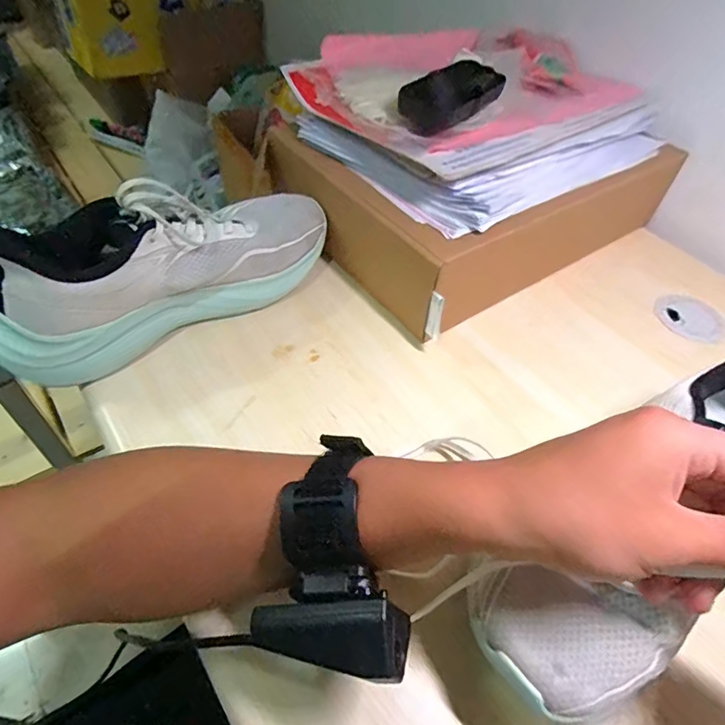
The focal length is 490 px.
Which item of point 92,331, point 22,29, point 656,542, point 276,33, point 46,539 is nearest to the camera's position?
point 656,542

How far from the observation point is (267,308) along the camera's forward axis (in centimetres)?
44.0

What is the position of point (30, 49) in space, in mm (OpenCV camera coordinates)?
(-1152, -1088, 1703)

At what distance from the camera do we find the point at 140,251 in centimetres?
33.5

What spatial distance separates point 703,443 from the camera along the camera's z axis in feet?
0.654

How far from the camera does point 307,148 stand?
0.469 meters

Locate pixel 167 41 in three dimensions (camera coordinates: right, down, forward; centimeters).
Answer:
(-40.6, -66.9, 102.1)

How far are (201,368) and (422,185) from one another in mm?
233

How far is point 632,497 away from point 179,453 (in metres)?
0.213

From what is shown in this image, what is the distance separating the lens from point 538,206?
0.416m

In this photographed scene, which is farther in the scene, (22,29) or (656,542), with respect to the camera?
(22,29)

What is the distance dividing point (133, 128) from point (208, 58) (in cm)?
28.3

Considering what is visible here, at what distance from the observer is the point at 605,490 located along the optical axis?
196 millimetres

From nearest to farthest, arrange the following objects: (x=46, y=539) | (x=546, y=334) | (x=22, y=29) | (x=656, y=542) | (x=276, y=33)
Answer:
(x=656, y=542) < (x=46, y=539) < (x=546, y=334) < (x=276, y=33) < (x=22, y=29)

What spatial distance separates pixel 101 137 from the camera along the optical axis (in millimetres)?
1252

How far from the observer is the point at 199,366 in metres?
0.391

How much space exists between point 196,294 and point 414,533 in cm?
27.1

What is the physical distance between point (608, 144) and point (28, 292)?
505 mm

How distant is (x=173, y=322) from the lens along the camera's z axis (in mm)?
394

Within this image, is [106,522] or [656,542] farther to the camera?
[106,522]

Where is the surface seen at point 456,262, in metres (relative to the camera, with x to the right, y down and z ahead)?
(0.072, -0.076, 0.376)

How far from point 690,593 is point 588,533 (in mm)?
71

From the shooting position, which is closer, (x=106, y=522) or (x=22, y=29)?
(x=106, y=522)
